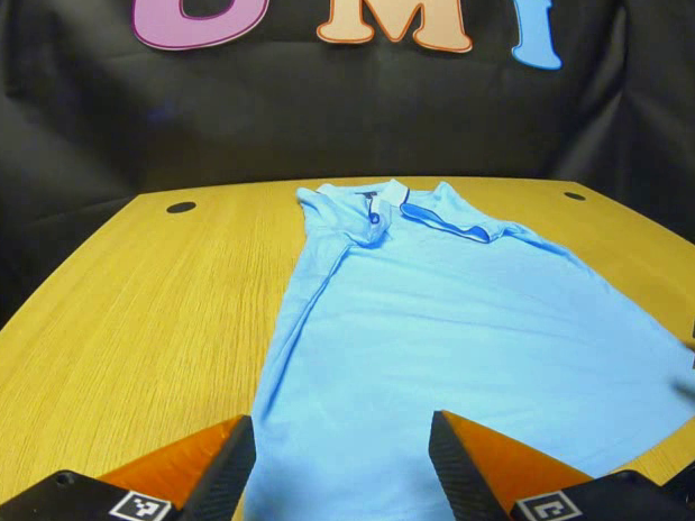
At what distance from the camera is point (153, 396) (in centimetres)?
22.0

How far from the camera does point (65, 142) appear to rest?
531mm

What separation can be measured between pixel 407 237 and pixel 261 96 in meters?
0.44

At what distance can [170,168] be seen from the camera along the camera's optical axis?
656 mm

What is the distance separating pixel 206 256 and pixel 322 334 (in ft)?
0.70

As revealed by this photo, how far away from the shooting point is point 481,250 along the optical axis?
0.42 metres

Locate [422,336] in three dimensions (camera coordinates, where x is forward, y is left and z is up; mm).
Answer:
(283, -62, -70)

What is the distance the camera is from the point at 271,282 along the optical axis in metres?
0.36

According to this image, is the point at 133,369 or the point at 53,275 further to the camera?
the point at 53,275

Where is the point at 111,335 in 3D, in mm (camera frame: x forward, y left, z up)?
(276, 220, -76)

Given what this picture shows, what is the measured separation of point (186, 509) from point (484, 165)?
2.826 feet

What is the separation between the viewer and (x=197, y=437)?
110 millimetres

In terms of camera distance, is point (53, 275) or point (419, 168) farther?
point (419, 168)

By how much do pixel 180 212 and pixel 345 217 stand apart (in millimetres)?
290

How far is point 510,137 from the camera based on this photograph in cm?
74.1

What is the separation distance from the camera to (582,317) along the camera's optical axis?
296mm

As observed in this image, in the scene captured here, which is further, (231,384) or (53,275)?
(53,275)

